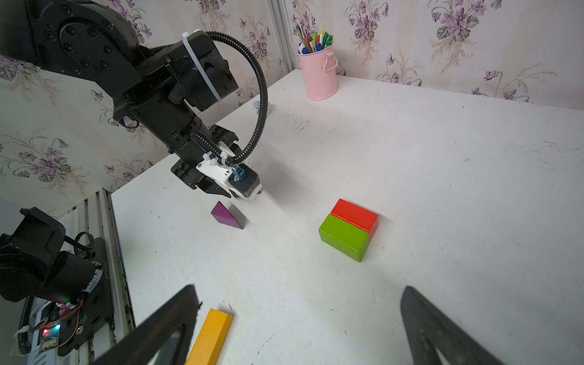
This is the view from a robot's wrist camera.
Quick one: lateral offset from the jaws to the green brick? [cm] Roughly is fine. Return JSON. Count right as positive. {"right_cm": 6}
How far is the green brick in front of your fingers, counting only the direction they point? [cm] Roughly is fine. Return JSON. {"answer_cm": 15}
